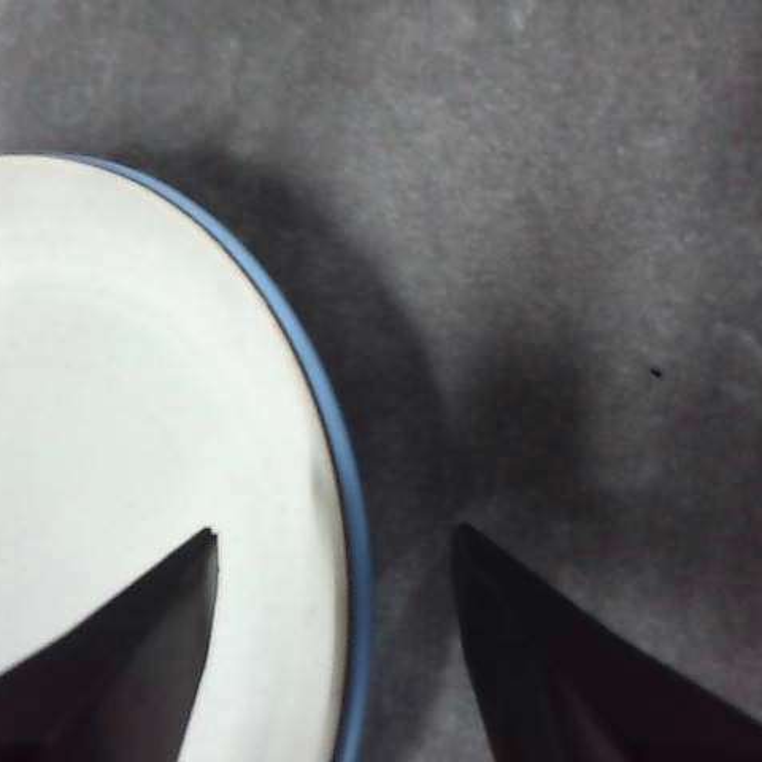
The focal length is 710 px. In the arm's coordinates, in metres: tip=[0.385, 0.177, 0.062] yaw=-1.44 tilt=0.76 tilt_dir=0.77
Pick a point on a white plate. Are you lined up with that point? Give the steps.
White plate: pixel (67, 381)
Going straight down, the gripper lands at: (345, 550)
Offset right in the image ≈ -0.087 m
Offset up in the image ≈ 0.040 m
Image right, in the arm's axes = (cos(yaw), sin(yaw)) = (cos(-1.44), sin(-1.44)) = (0.130, -0.991)
Image up, in the arm's axes = (-sin(yaw), cos(yaw)) = (0.991, 0.130)
Move = offset right × image right + offset up × image up = -0.087 × (0.130, -0.991) + 0.040 × (0.991, 0.130) = (0.028, 0.091) m
Goal = tip + move = (0.385, 0.177) + (0.028, 0.091) = (0.413, 0.268) m
Distance to move = √(0.028² + 0.091²) = 0.095 m
Lined up (within 0.02 m)? 0.095 ≥ 0.02, so no
